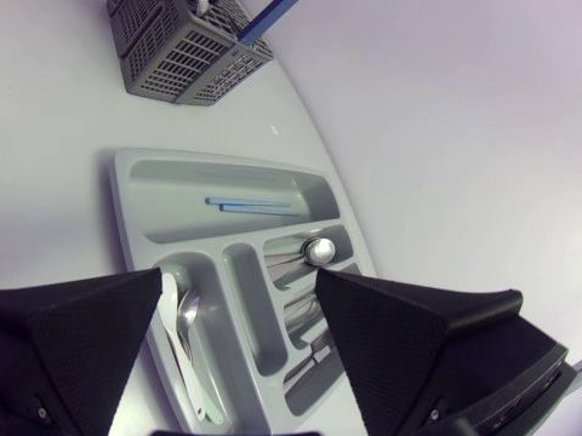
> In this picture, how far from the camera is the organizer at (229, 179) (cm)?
30.9 cm
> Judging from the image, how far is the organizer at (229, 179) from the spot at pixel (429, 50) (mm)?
662 mm
